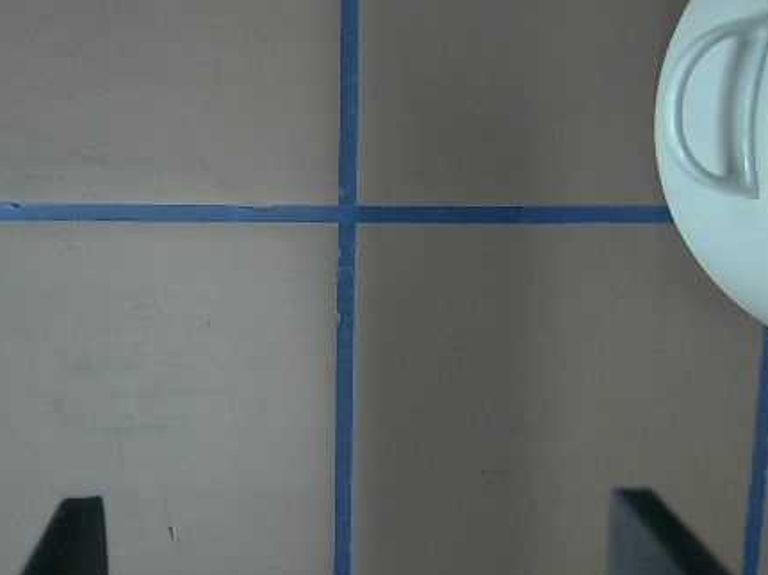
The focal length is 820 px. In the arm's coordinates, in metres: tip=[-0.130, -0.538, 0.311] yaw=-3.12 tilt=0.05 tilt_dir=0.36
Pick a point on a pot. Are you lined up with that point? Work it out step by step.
Pot: at (738, 170)
Where the gripper would land: (335, 251)
Gap right in the image ~ 0.162 m
Gap up in the image ~ 0.053 m
Image right, in the arm's axes = (cos(yaw), sin(yaw)) = (cos(-3.12), sin(-3.12)) = (-1.000, -0.022)
Image up, in the arm's axes = (-sin(yaw), cos(yaw)) = (0.022, -1.000)
Move = gap right * image right + gap up * image up = 0.162 * (-1.000, -0.022) + 0.053 * (0.022, -1.000) = (-0.161, -0.057) m
Target = tip + move = (-0.130, -0.538) + (-0.161, -0.057) = (-0.291, -0.595) m
Distance to move = sqrt((-0.161)**2 + (-0.057)**2) = 0.171 m
Lined up (within 0.02 m)? 0.171 >= 0.02, so no
